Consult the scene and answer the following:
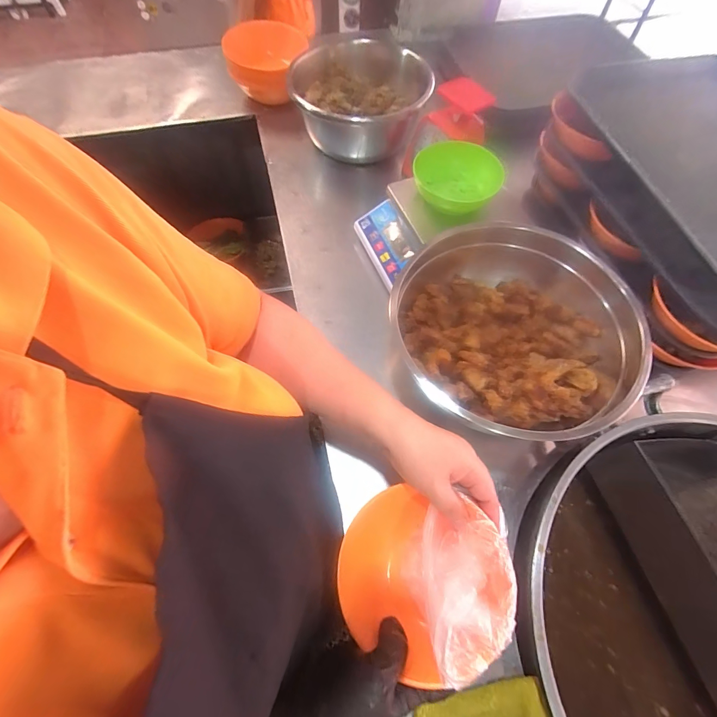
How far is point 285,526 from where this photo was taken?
250 millimetres

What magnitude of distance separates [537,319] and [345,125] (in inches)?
18.48

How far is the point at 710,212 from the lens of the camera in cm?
44.5

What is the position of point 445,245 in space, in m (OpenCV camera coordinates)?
(0.129, -0.168, 0.540)

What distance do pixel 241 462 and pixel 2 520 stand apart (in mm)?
108

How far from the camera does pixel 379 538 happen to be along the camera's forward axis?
0.369 m

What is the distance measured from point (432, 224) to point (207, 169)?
1015 millimetres

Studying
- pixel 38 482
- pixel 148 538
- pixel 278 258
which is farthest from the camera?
pixel 278 258

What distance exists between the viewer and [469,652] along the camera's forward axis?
279 mm

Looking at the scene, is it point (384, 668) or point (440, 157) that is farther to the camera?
point (440, 157)

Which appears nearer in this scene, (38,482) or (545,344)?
(38,482)

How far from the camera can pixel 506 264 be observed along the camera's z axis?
538 mm

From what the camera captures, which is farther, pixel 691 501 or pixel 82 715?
pixel 691 501

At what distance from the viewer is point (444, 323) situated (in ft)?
1.677

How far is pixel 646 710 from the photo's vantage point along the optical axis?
0.491m

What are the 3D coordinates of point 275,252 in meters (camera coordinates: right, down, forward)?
(-0.320, -0.408, 1.410)

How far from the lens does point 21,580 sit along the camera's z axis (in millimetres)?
145

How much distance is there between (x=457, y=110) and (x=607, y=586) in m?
0.799

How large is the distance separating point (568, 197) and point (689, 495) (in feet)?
1.636

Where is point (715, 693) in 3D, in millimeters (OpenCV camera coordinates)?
(452, 424, 463)

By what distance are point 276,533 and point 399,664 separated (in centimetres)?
16.2

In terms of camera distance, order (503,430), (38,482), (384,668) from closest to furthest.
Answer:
(38,482), (384,668), (503,430)

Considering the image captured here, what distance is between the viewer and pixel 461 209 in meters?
0.552
